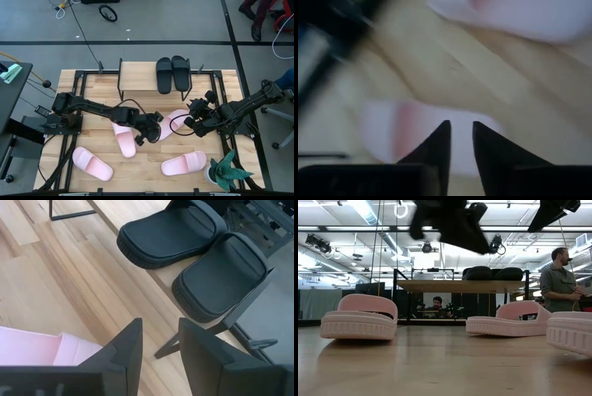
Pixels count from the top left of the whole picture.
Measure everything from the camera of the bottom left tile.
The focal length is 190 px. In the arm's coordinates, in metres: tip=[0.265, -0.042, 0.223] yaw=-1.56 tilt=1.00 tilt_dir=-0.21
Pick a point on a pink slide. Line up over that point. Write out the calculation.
Pink slide: at (23, 348)
Going straight down, the gripper lands at: (102, 386)
Gap right in the picture ≈ -0.127 m
Gap up in the picture ≈ 0.043 m
Picture right, in the arm's axes = (cos(yaw), sin(yaw)) = (cos(-1.56), sin(-1.56)) = (0.011, -1.000)
Picture up, in the arm's axes = (-sin(yaw), cos(yaw)) = (1.000, 0.011)
Move = gap right * picture right + gap up * picture up = -0.127 * (0.011, -1.000) + 0.043 * (1.000, 0.011) = (0.042, 0.127) m
New position = tip + move = (0.265, -0.042) + (0.042, 0.127) = (0.307, 0.085) m
Length of the move = sqrt(0.042^2 + 0.127^2) = 0.134 m
Lined up already (within 0.02 m)? 0.134 >= 0.02, so no
